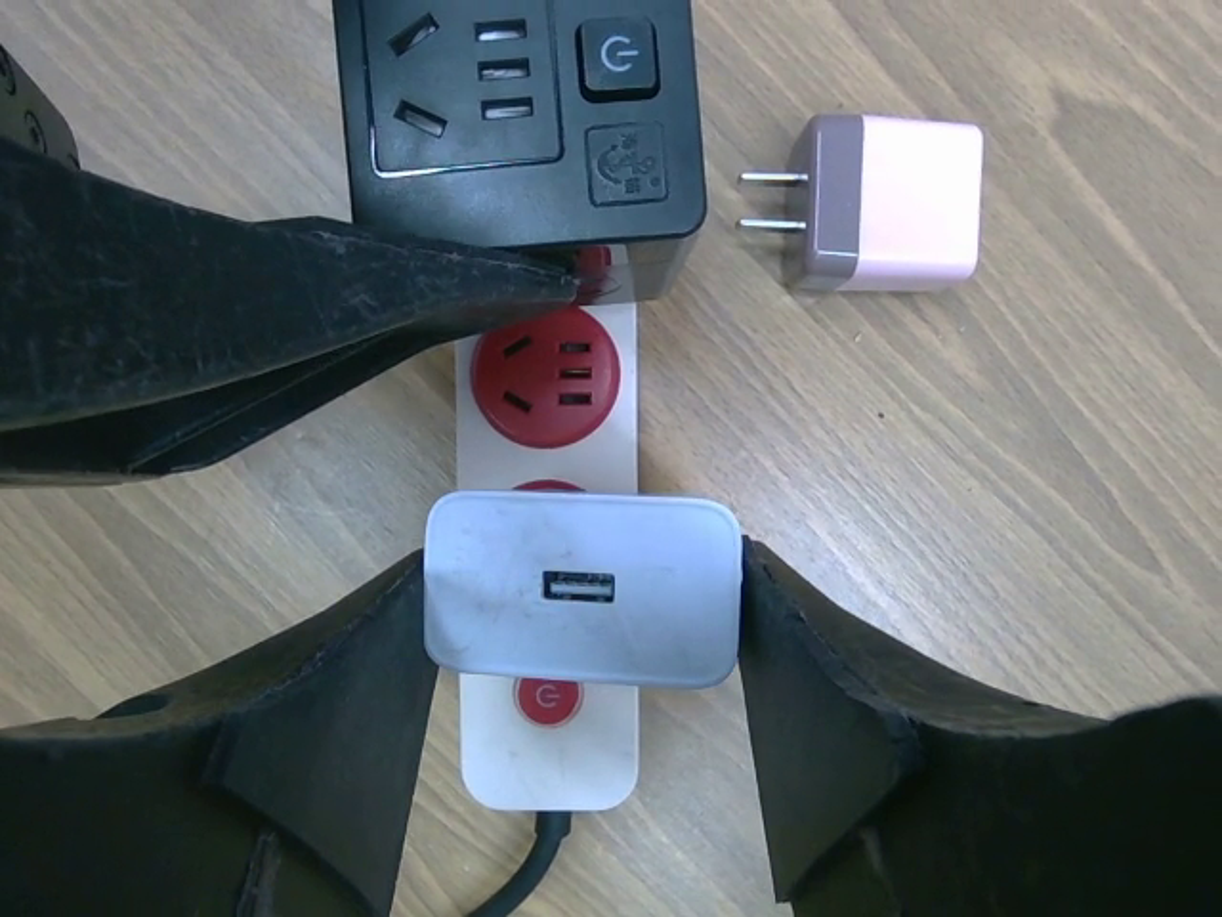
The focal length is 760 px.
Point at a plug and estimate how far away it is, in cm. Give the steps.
Position in the image: (881, 190)
Edge pixels: (786, 201), (980, 205)
Size in the image = sqrt((980 - 786)^2 + (205 - 201)^2) = 194 px
Actual size: about 4.9 cm
Distance from the camera = focal length * actual size / size in the image = 760 * 4.9 / 194 = 19.2 cm
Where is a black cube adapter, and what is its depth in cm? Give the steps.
Position in the image: (531, 125)
Edge pixels: (348, 151), (701, 151)
Size in the image = 701 - 348 = 353 px
Actual size: about 5.8 cm
Distance from the camera = focal length * actual size / size in the image = 760 * 5.8 / 353 = 12.5 cm
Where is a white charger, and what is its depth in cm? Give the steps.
Position in the image: (575, 587)
Edge pixels: (425, 582), (740, 595)
Size in the image = sqrt((740 - 425)^2 + (595 - 582)^2) = 315 px
Actual size: about 5.4 cm
Distance from the camera = focal length * actual size / size in the image = 760 * 5.4 / 315 = 13.0 cm
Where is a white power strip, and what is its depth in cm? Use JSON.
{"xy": [548, 746], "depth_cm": 19.3}
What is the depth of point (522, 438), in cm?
19.1
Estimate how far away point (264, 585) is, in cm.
22.0
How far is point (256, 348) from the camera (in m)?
0.08
